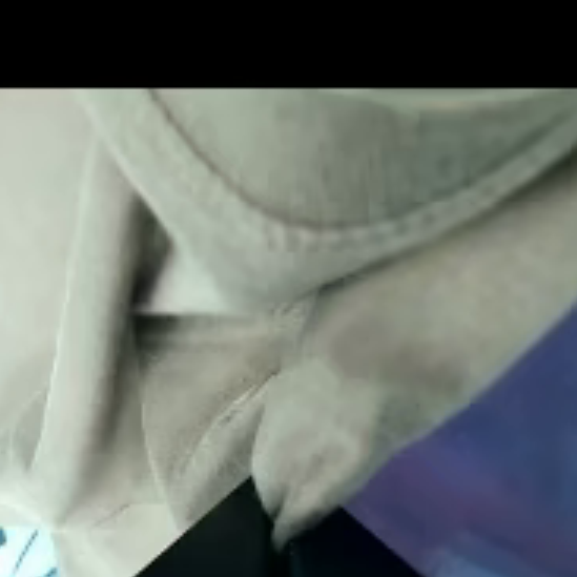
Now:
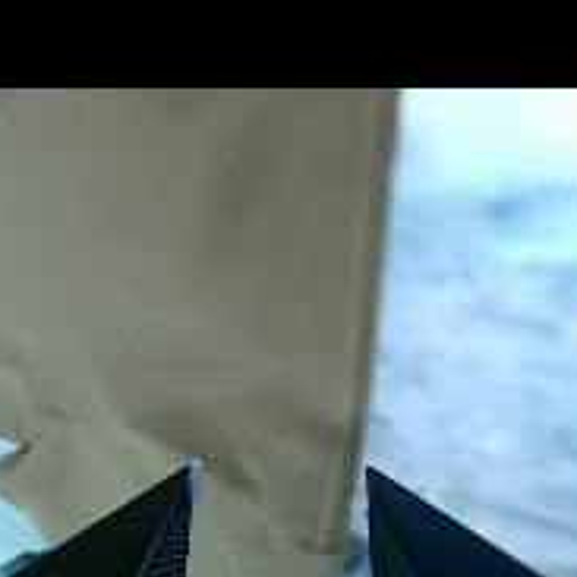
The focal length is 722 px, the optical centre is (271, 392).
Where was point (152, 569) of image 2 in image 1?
on the gripper
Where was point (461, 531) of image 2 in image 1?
on the gripper
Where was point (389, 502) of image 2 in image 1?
on the gripper
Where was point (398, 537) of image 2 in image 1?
on the gripper
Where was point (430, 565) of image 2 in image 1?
on the gripper
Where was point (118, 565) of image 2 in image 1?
on the gripper
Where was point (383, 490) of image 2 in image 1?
on the gripper
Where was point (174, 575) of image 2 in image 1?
on the gripper
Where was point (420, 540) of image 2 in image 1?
on the gripper
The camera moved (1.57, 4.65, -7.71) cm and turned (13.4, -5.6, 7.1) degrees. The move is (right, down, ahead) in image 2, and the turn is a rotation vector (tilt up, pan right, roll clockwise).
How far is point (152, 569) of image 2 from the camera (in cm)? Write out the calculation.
In image 1: it moves with the camera, so can't triangulate
Depth by eye ≈ 15.3 cm
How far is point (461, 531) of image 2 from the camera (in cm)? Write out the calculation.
In image 1: it moves with the camera, so can't triangulate
Depth by eye ≈ 15.8 cm
